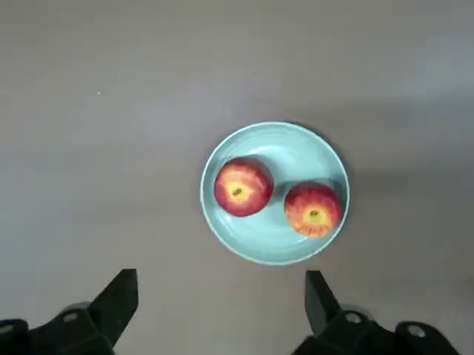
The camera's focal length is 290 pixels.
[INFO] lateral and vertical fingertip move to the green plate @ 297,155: Right: 8 centimeters; up: 6 centimeters
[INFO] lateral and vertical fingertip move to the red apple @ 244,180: Right: 1 centimeter; up: 3 centimeters
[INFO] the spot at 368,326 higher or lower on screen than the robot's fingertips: Lower
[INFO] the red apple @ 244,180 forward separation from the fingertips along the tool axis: 19 centimeters
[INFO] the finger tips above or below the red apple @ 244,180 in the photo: Below
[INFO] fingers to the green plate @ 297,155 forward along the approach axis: 24 centimeters
